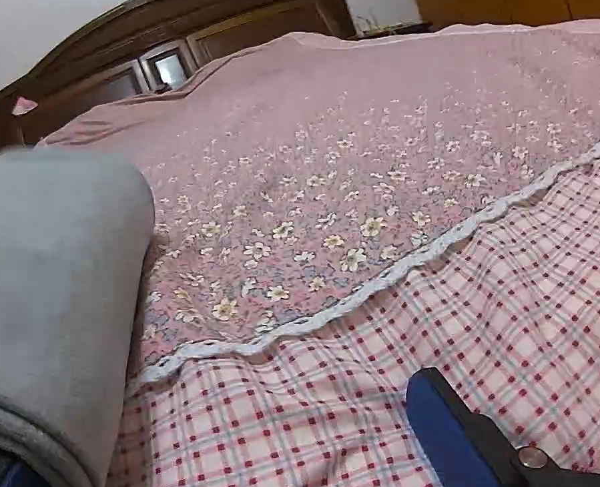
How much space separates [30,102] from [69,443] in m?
2.324

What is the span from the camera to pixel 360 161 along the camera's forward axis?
273mm

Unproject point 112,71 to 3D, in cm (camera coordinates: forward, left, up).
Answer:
(186.7, 95.3, 91.1)

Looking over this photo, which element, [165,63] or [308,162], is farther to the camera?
[165,63]

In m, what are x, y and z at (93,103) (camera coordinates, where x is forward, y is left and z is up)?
(1.867, 1.049, 0.743)

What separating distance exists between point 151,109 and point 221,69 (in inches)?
14.72

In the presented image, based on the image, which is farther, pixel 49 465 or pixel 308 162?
pixel 308 162

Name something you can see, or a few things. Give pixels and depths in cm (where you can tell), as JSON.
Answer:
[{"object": "dark wooden headboard", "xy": [171, 32], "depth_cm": 190.5}, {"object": "bedspread", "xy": [318, 444]}]

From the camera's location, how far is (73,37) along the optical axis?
177.3 cm

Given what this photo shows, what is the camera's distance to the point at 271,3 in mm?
1980

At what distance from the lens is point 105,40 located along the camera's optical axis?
6.002 ft

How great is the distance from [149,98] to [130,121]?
20.7 cm

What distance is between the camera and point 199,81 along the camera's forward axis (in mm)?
1690

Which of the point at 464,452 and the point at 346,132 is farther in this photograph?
the point at 346,132

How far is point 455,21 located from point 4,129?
2.601m

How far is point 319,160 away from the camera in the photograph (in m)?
0.299

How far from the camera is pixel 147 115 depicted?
147.4 cm

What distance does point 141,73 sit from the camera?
1899 mm
